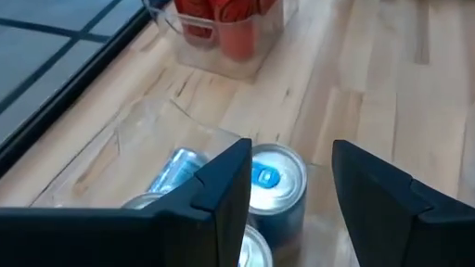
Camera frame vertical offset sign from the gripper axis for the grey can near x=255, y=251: down
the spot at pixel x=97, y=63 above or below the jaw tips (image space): above
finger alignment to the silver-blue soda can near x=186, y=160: left by 9 cm, down by 10 cm
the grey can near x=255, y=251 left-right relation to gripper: left
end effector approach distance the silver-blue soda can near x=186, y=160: 17 cm
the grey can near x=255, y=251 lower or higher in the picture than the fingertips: lower
